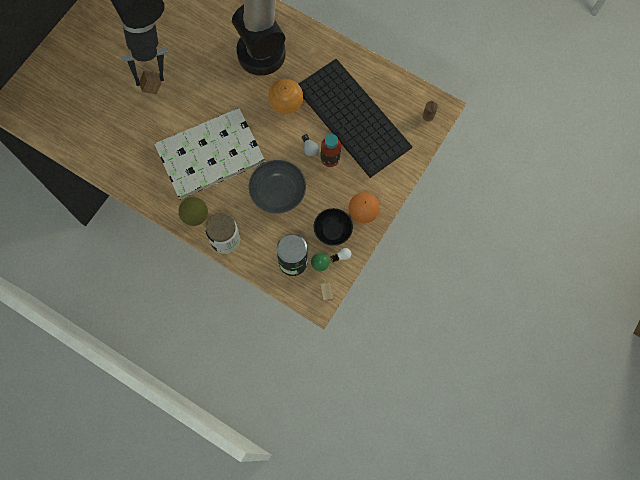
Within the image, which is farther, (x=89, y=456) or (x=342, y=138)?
(x=89, y=456)

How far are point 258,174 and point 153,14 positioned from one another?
0.427 meters

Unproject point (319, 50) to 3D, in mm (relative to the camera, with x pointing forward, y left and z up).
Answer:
(1807, 1, 480)

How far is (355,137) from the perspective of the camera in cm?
172.0

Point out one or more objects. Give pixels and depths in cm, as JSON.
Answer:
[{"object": "bowl", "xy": [333, 227], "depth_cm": 166.6}, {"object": "can", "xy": [292, 254], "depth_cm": 152.3}]

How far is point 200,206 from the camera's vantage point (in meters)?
1.618

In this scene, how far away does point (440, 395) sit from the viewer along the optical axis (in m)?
2.416

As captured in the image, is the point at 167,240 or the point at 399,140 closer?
the point at 399,140

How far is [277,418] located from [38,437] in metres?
0.791

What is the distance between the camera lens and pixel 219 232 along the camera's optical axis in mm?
1557

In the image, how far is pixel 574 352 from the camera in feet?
8.084

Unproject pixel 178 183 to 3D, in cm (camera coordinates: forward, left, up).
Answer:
(167.7, 33.2, 13.3)

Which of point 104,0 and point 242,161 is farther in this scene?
point 104,0

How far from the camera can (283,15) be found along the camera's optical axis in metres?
1.836

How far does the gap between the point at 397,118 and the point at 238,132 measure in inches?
15.37

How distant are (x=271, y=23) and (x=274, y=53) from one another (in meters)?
0.097

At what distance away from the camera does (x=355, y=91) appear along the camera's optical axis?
5.771 ft

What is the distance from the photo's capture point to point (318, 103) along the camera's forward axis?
1745 millimetres
